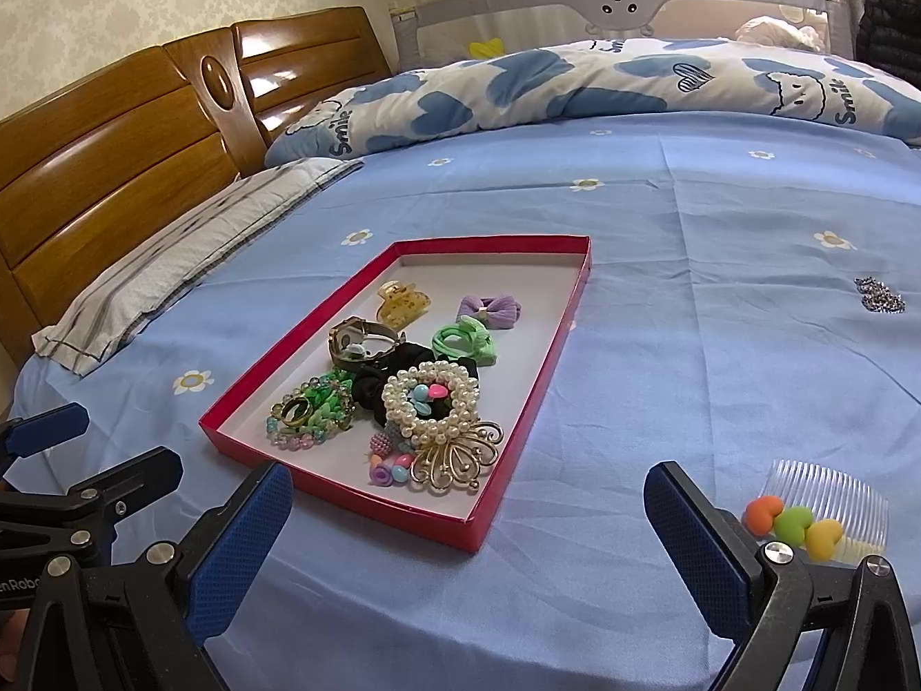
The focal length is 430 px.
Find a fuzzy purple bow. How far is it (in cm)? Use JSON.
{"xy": [499, 313], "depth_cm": 32.2}
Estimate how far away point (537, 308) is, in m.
0.336
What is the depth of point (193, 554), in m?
0.063
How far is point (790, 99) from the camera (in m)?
0.614
